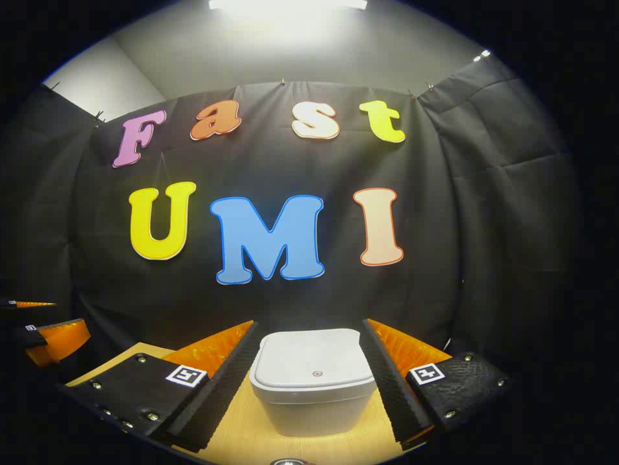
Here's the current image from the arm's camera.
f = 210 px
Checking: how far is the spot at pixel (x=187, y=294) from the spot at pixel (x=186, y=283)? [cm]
4.2 cm
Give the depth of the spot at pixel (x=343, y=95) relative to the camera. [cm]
70.1 cm
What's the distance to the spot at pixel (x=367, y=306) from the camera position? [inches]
25.4 in
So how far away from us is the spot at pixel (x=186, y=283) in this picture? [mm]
559 mm
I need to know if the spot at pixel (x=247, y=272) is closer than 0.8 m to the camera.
Yes
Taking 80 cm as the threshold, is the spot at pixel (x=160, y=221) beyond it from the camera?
No
